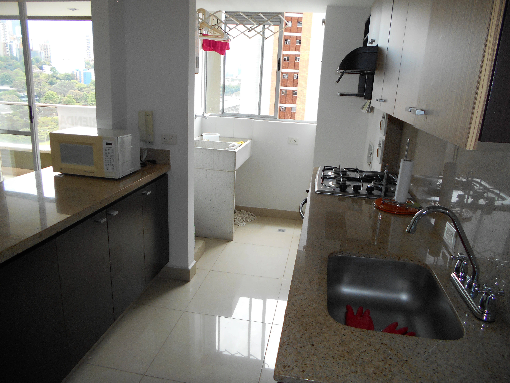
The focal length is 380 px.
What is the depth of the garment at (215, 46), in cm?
382.4
